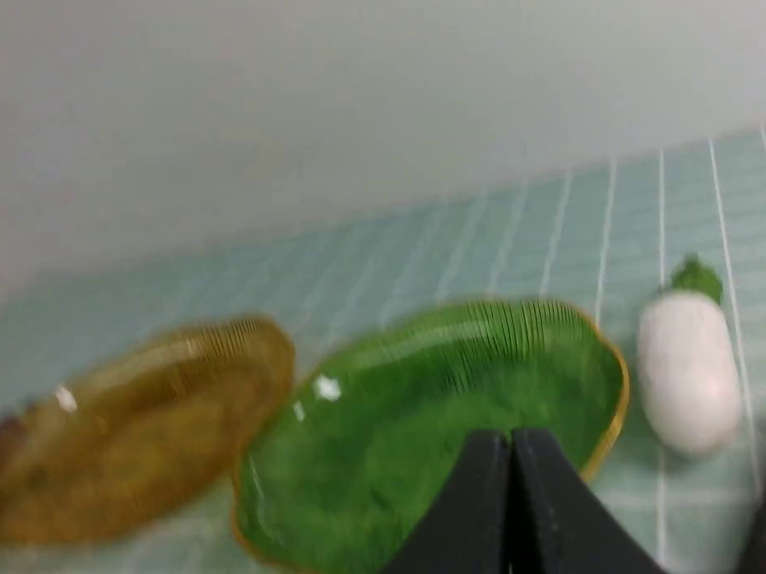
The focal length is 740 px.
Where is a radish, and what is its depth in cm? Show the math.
Pixel: (687, 373)
Endpoints: (637, 365), (732, 348)
Size in the image = √((732 − 637)² + (365 − 348)²) = 97 px
Actual size ≈ 5.5 cm
Depth = focal length × actual size ÷ size in the image = 740 × 5.5 ÷ 97 = 42.0 cm
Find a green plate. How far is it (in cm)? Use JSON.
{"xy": [370, 443], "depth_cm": 52.3}
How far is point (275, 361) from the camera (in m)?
0.61
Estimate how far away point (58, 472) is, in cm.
61.0
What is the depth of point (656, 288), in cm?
58.0
